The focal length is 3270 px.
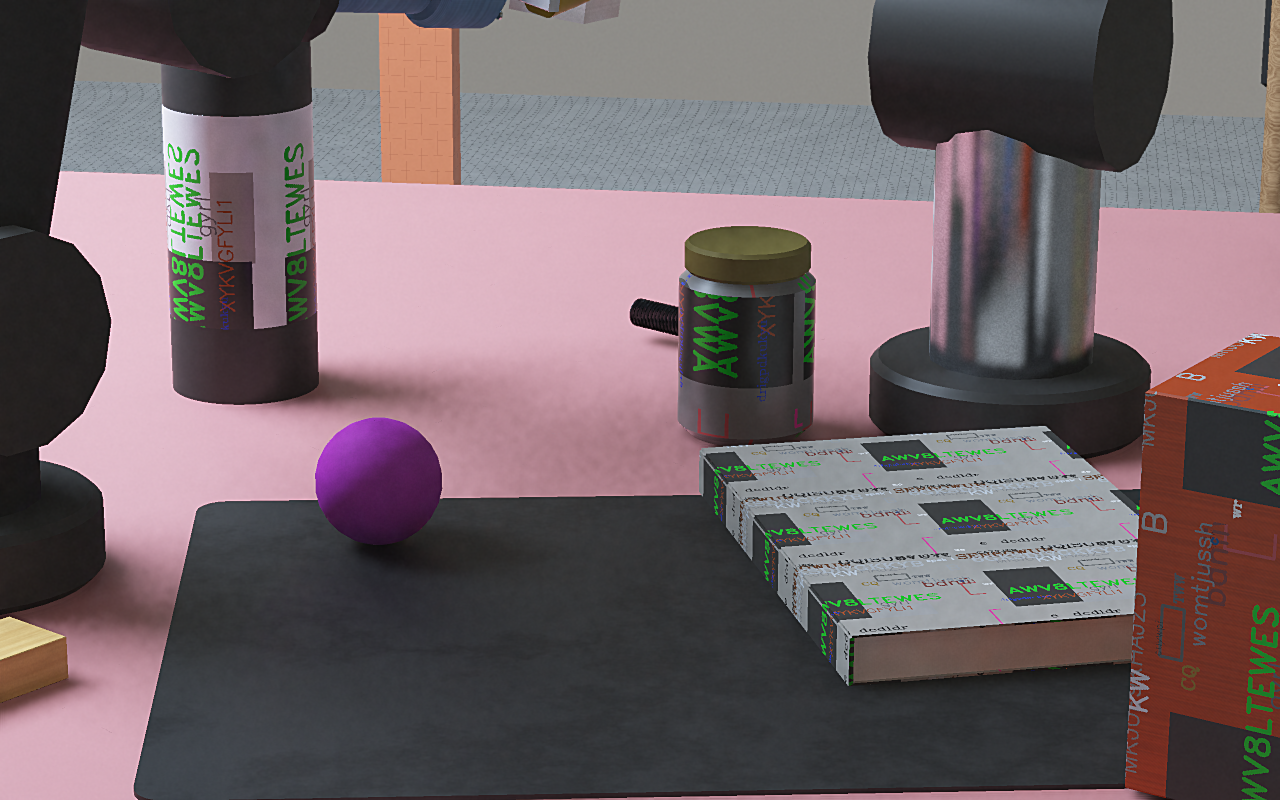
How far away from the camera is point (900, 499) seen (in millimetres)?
1461

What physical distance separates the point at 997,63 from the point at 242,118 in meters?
0.377

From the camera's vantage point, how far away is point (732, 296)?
5.191 ft

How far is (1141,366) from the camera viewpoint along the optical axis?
162.4 cm

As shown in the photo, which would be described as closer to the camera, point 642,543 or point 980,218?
point 642,543

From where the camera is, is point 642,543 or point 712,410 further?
point 712,410

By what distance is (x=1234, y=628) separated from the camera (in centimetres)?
116.8

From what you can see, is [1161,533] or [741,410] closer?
[1161,533]

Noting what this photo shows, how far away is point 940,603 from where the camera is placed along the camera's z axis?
4.378 feet

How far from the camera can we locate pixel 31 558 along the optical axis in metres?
1.380

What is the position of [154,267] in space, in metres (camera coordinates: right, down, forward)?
(-0.288, -0.078, 1.939)

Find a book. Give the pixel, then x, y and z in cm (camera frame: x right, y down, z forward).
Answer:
(937, 549), at (12.7, 6.4, 139.7)

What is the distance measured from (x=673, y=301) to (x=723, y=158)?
3.639 meters

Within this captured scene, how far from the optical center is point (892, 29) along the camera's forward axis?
157.0 cm

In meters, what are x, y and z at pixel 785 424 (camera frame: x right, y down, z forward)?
(0.071, 0.012, 1.606)

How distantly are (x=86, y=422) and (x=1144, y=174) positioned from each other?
3.928 metres

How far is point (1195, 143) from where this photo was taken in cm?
562.1

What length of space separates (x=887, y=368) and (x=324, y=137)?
13.419ft
